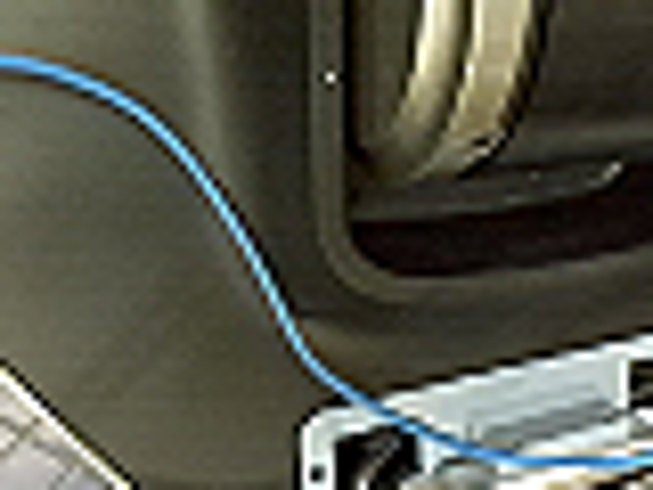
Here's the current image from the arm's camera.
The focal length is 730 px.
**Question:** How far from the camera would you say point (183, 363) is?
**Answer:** 26.6cm.

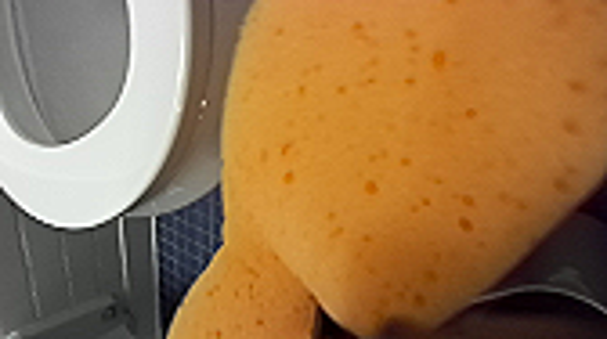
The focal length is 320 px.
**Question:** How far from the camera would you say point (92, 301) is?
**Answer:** 91.3cm.

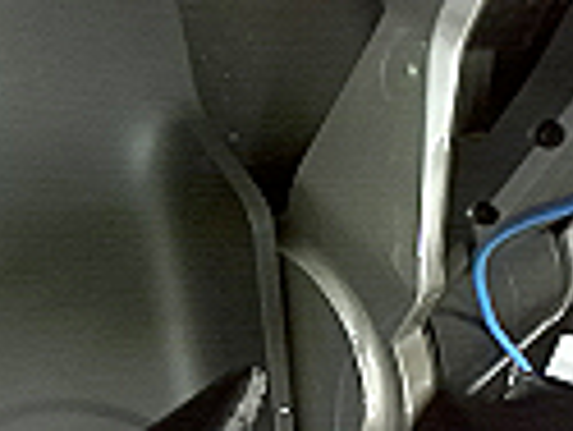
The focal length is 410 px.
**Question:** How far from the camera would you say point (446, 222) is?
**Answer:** 13.6cm.

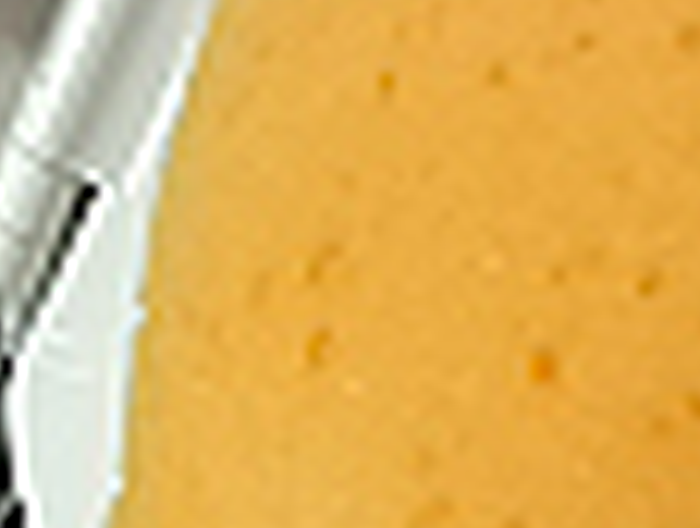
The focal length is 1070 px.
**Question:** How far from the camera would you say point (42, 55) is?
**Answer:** 26.6cm.

